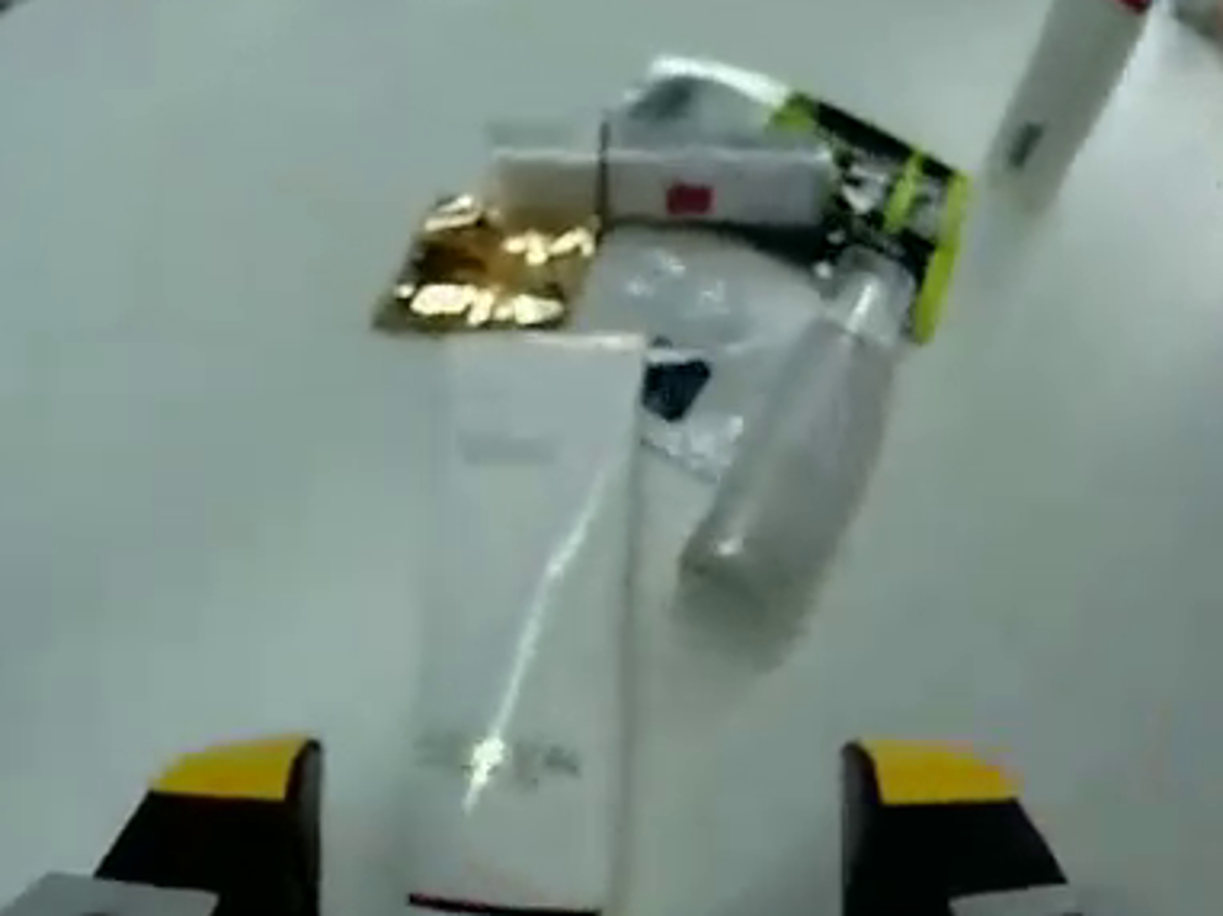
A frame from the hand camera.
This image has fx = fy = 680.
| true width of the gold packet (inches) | 2.5 |
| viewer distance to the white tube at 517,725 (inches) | 5.2 |
